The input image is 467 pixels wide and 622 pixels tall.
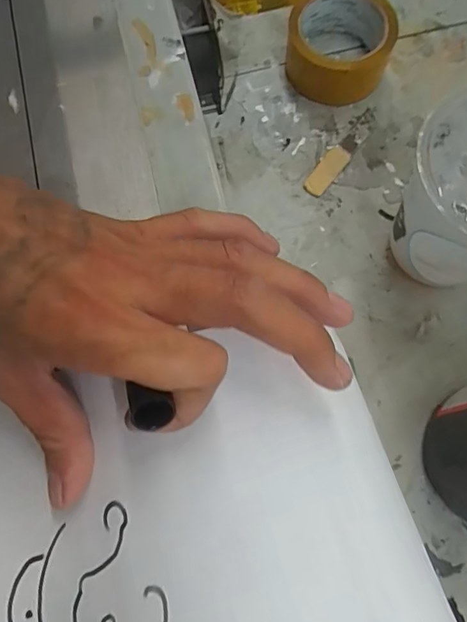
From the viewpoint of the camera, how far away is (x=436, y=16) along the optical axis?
50.5 centimetres

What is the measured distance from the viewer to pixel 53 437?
198 millimetres

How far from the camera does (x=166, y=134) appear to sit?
25.7 cm

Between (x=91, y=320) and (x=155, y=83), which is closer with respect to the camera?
(x=91, y=320)

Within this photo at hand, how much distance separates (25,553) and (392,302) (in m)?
0.327

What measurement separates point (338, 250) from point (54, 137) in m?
0.261

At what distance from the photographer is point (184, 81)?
0.265m

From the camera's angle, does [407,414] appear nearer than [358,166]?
Yes

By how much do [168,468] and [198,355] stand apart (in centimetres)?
6.6

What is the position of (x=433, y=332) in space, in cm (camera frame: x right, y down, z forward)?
(17.0, 1.9, 41.0)

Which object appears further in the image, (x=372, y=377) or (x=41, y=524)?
(x=372, y=377)

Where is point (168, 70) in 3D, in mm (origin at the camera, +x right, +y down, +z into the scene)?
(-36, -135, 269)

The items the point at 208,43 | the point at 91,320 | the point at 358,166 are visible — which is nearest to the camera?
the point at 91,320

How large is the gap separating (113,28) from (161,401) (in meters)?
0.226

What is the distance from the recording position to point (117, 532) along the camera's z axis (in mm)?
205

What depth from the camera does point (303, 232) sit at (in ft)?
1.437

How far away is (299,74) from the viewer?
1.553ft

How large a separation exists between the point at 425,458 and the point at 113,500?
0.265 metres

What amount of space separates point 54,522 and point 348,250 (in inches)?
12.64

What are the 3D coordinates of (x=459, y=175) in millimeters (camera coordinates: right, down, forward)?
(139, -83, 295)

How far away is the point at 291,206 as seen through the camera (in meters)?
0.446

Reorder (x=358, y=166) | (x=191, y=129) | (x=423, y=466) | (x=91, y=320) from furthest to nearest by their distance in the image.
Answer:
(x=358, y=166) → (x=423, y=466) → (x=191, y=129) → (x=91, y=320)

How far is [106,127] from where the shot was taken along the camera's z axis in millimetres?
259
